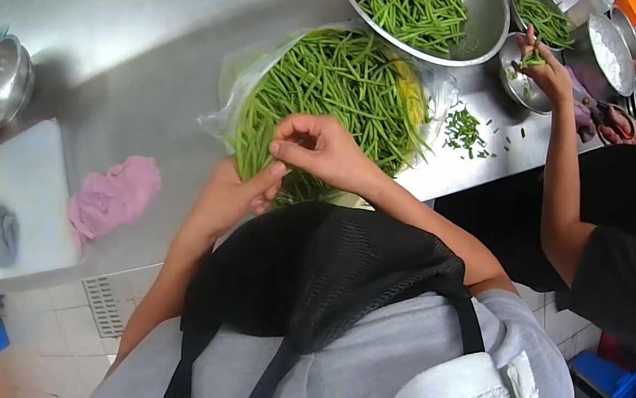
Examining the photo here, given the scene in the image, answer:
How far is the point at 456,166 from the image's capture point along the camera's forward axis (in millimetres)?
618

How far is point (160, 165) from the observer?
61.7cm

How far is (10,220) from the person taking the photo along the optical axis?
0.558 m

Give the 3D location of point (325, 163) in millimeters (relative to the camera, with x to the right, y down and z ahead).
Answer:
(9, -39, 373)

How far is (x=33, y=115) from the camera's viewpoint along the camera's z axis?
0.596 meters

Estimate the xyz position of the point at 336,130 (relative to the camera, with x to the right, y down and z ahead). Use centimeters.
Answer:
(2.2, -7.7, 37.7)

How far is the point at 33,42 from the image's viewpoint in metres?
0.606

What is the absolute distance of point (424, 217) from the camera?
39.0 centimetres

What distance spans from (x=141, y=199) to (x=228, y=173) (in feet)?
1.036

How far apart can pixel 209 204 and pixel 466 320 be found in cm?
29.6

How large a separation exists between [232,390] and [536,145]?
74.7 centimetres

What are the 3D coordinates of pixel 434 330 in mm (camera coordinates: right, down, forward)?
(80, 84, 202)

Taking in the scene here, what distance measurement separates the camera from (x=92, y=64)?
0.590m

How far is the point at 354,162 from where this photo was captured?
37.8 centimetres

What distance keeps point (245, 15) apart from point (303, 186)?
0.365m

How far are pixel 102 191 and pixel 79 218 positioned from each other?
0.077 metres

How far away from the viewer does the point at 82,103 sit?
1.952ft

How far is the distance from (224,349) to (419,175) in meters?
0.500
